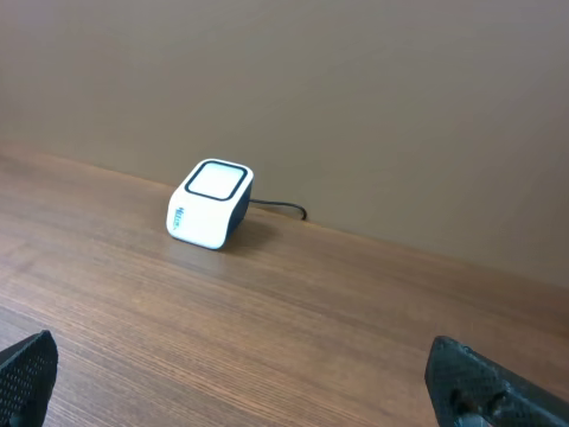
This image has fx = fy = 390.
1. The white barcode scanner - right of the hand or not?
No
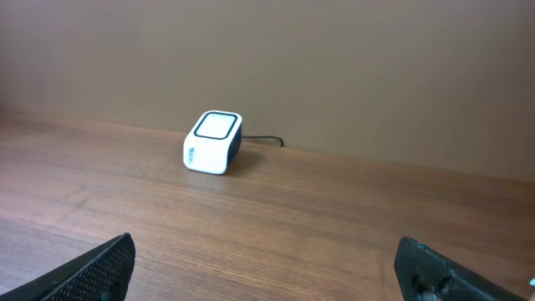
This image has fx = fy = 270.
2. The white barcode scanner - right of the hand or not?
No
